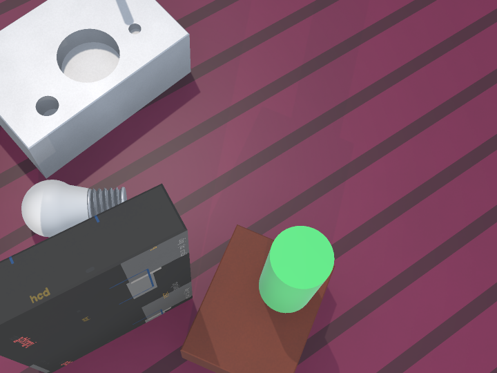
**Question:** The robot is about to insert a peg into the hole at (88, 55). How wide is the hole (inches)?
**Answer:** About 1.2 in.

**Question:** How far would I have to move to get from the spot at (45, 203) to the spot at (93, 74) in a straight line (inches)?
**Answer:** About 2.8 in.

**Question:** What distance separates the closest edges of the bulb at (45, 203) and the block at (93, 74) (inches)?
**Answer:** About 0.3 in.

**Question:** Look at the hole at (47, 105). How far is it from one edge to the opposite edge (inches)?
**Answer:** About 0.4 in.

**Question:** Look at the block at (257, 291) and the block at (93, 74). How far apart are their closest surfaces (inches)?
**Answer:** About 3.4 in.

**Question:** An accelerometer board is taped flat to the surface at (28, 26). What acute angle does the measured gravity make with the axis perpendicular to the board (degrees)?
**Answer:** About 0 degrees.

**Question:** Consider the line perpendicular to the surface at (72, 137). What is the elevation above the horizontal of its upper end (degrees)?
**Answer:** About 0 degrees.

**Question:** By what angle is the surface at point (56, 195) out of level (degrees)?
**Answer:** About 23 degrees.

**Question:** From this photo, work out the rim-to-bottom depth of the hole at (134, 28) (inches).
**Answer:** About 0.2 in.

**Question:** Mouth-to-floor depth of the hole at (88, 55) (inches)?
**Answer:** About 0.5 in.

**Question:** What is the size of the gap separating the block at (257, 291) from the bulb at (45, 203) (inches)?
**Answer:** About 2.0 in.

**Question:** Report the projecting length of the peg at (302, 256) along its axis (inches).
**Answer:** About 2.0 in.

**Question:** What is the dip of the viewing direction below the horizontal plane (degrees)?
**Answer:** About 69 degrees.

